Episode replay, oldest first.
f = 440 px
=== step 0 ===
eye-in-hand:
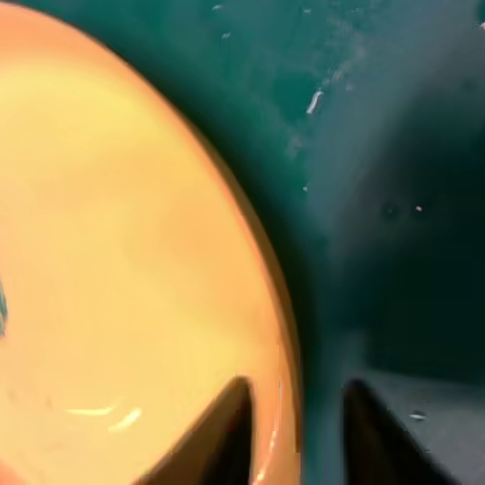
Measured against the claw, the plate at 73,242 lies left.
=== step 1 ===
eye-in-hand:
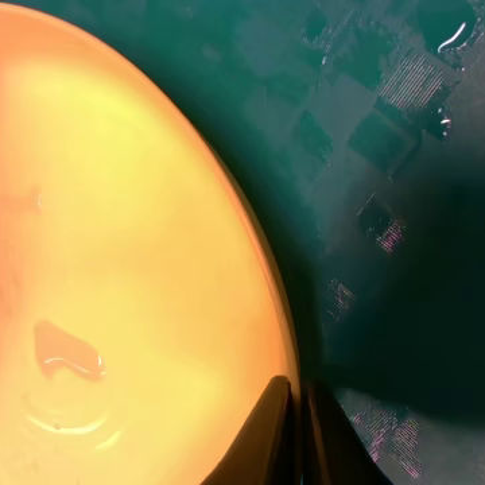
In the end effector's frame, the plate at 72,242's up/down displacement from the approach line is 19 millimeters up.
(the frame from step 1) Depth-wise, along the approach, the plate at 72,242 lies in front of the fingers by 40 millimeters.
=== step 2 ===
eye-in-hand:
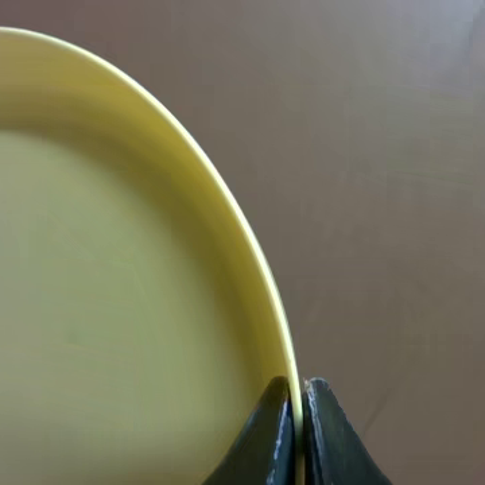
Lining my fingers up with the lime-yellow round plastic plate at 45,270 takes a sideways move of 82 millimeters left.
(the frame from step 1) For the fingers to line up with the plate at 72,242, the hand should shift 64 millimeters left.
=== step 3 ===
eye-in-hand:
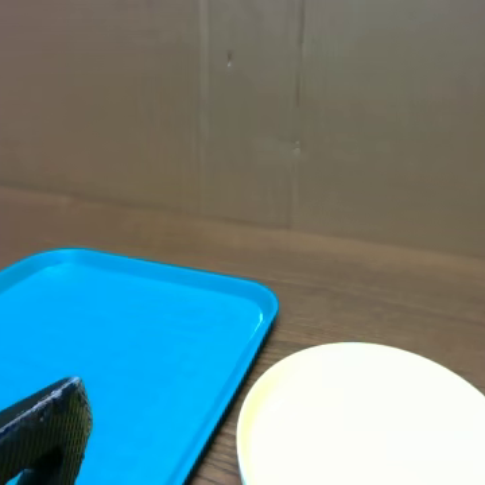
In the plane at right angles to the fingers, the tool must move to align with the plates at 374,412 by 58 millimeters right and 184 millimeters down.
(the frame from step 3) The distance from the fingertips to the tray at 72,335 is 366 millimeters.
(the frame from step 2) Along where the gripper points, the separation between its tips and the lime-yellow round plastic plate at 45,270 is 52 millimeters.
